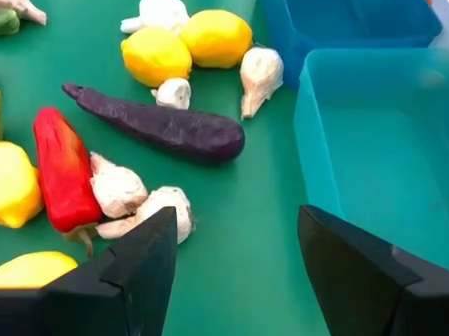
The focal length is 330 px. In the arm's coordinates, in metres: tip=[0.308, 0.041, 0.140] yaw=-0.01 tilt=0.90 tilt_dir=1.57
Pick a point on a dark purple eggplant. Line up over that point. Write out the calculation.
Dark purple eggplant: at (202, 136)
Going straight down, the gripper lands at: (220, 296)
Gap right in the image ~ -0.013 m
Gap up in the image ~ 0.112 m
Image right, in the arm's axes = (cos(yaw), sin(yaw)) = (cos(-0.01), sin(-0.01)) = (1.000, -0.010)
Image up, in the arm's axes = (-sin(yaw), cos(yaw)) = (0.010, 1.000)
Move = gap right * image right + gap up * image up = -0.013 * (1.000, -0.010) + 0.112 * (0.010, 1.000) = (-0.012, 0.112) m
Goal = tip + move = (0.308, 0.041) + (-0.012, 0.112) = (0.296, 0.153) m
Distance to move = sqrt((-0.012)**2 + 0.112**2) = 0.113 m
Lined up before moving (within 0.02 m)? 0.113 >= 0.02, so no
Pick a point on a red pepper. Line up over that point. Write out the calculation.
Red pepper: at (74, 211)
Going straight down, the gripper lands at: (220, 296)
Gap right in the image ~ -0.102 m
Gap up in the image ~ 0.050 m
Image right, in the arm's axes = (cos(yaw), sin(yaw)) = (cos(-0.01), sin(-0.01)) = (1.000, -0.010)
Image up, in the arm's axes = (-sin(yaw), cos(yaw)) = (0.010, 1.000)
Move = gap right * image right + gap up * image up = -0.102 * (1.000, -0.010) + 0.050 * (0.010, 1.000) = (-0.101, 0.051) m
Goal = tip + move = (0.308, 0.041) + (-0.101, 0.051) = (0.207, 0.092) m
Distance to move = sqrt((-0.101)**2 + 0.051**2) = 0.113 m
Lined up before moving (within 0.02 m)? 0.113 >= 0.02, so no
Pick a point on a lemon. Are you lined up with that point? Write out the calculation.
Lemon: at (156, 54)
Going straight down, the gripper lands at: (220, 296)
Gap right in the image ~ -0.054 m
Gap up in the image ~ 0.192 m
Image right, in the arm's axes = (cos(yaw), sin(yaw)) = (cos(-0.01), sin(-0.01)) = (1.000, -0.010)
Image up, in the arm's axes = (-sin(yaw), cos(yaw)) = (0.010, 1.000)
Move = gap right * image right + gap up * image up = -0.054 * (1.000, -0.010) + 0.192 * (0.010, 1.000) = (-0.052, 0.193) m
Goal = tip + move = (0.308, 0.041) + (-0.052, 0.193) = (0.256, 0.234) m
Distance to move = sqrt((-0.052)**2 + 0.193**2) = 0.200 m
Lined up (within 0.02 m)? 0.200 >= 0.02, so no
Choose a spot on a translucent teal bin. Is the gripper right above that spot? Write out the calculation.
Translucent teal bin: at (411, 162)
Going straight down, the gripper lands at: (220, 296)
Gap right in the image ~ 0.167 m
Gap up in the image ~ 0.108 m
Image right, in the arm's axes = (cos(yaw), sin(yaw)) = (cos(-0.01), sin(-0.01)) = (1.000, -0.010)
Image up, in the arm's axes = (-sin(yaw), cos(yaw)) = (0.010, 1.000)
Move = gap right * image right + gap up * image up = 0.167 * (1.000, -0.010) + 0.108 * (0.010, 1.000) = (0.168, 0.106) m
Goal = tip + move = (0.308, 0.041) + (0.168, 0.106) = (0.476, 0.147) m
Distance to move = sqrt(0.168**2 + 0.106**2) = 0.199 m
Lined up (within 0.02 m)? 0.199 >= 0.02, so no
